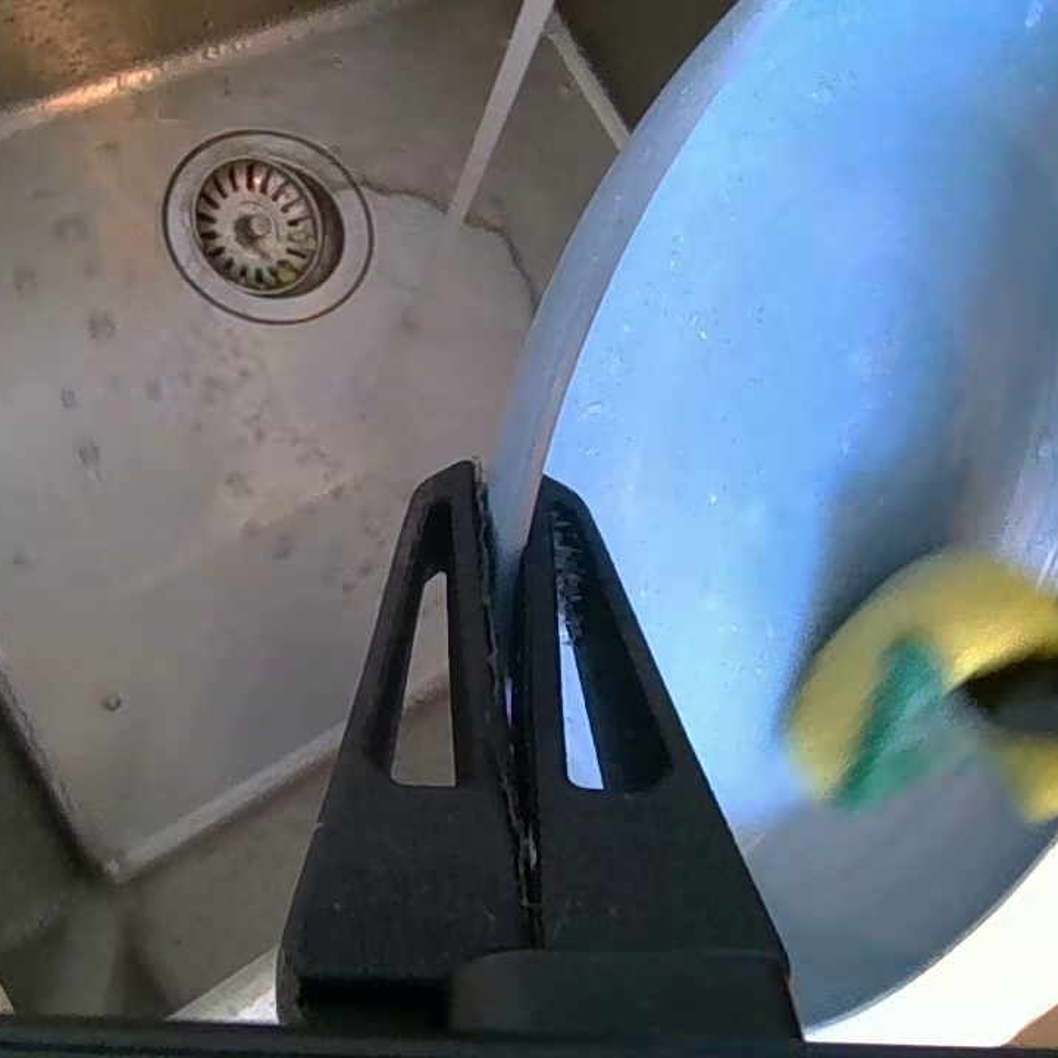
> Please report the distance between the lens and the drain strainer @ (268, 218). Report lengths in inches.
approximately 21.6in
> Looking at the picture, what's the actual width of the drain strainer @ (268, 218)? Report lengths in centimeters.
approximately 11.8cm
